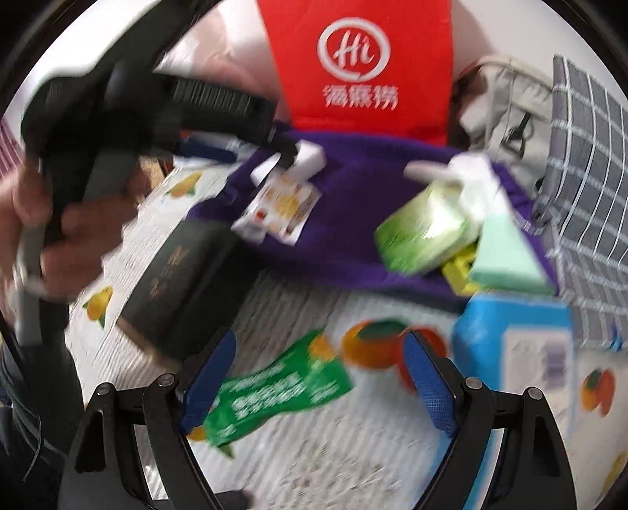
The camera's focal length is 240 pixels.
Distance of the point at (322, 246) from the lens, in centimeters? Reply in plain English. Measured from the camera, the point at (322, 246) is 22.6 cm away.
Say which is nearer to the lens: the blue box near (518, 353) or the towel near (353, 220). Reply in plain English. Of the blue box near (518, 353) and the towel near (353, 220), the one in front from the camera's view is the blue box.
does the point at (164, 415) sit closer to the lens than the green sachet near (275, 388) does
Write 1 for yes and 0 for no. 1
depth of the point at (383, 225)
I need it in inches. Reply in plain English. In camera coordinates, the point at (383, 225) has a depth of 7.9 in.
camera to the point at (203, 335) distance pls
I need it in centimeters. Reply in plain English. In this image, the depth of the point at (203, 335) is roughly 16.1 cm.
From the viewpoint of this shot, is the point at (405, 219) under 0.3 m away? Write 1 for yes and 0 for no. 1
